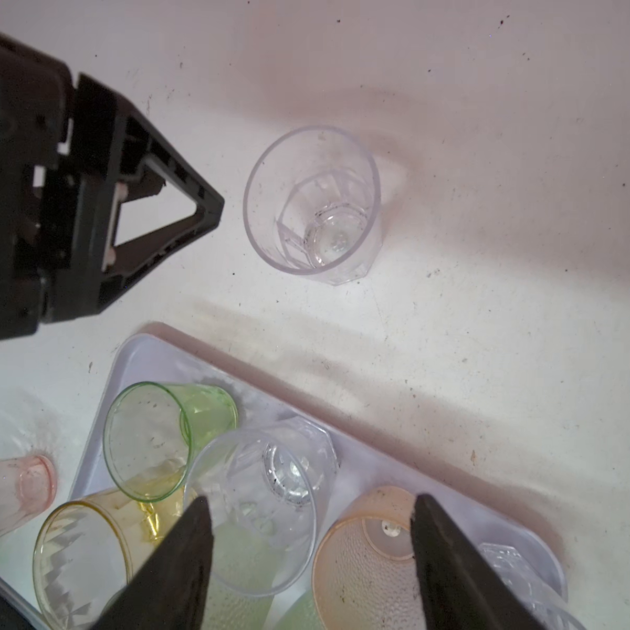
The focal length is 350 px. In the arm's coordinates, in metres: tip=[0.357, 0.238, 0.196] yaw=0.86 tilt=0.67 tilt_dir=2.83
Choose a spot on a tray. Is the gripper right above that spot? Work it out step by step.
Tray: at (149, 359)
Where the gripper would land: (383, 423)
Error right in the image ≈ -0.220 m
Error up in the image ≈ 0.044 m
Image right, in the arm's axes = (cos(yaw), sin(yaw)) = (cos(0.86), sin(0.86)) = (0.652, 0.758)
Image up, in the arm's axes = (-sin(yaw), cos(yaw)) = (-0.758, 0.652)
Move = error right · image right + error up · image up = -0.220 · (0.652, 0.758) + 0.044 · (-0.758, 0.652) = (-0.177, -0.138) m
Target = tip + move = (0.357, 0.238) + (-0.177, -0.138) = (0.180, 0.100) m
Distance to move = √((-0.177)² + (-0.138)²) = 0.224 m
Lined up (within 0.02 m)? 0.224 ≥ 0.02, so no
